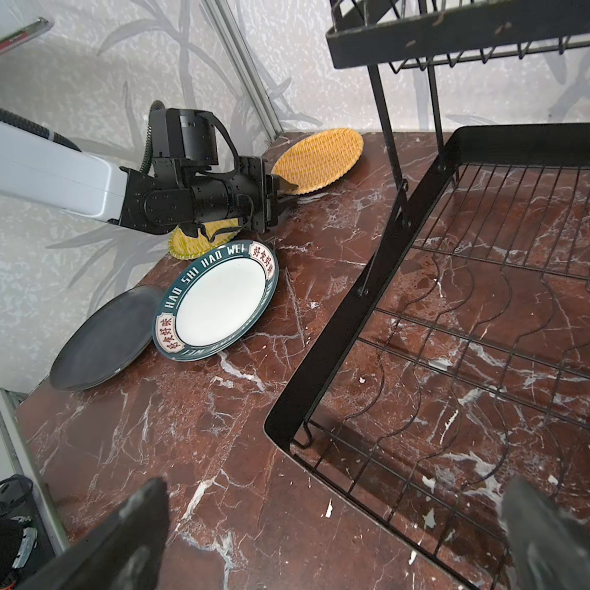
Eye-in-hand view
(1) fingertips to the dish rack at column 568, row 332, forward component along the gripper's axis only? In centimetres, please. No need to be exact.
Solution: 20 cm along the approach axis.
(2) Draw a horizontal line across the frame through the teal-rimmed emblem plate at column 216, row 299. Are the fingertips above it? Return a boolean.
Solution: False.
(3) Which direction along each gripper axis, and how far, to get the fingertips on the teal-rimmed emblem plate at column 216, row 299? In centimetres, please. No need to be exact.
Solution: You'd move 18 cm left, 14 cm down and 38 cm forward.
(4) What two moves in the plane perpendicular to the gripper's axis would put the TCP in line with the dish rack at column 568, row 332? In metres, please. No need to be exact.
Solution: Aligning the claw with the dish rack at column 568, row 332 in the tool frame takes 0.21 m right and 0.07 m down.
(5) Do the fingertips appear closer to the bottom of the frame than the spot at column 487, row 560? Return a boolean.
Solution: False.
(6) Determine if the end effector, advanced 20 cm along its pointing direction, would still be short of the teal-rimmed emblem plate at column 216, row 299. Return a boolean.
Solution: True
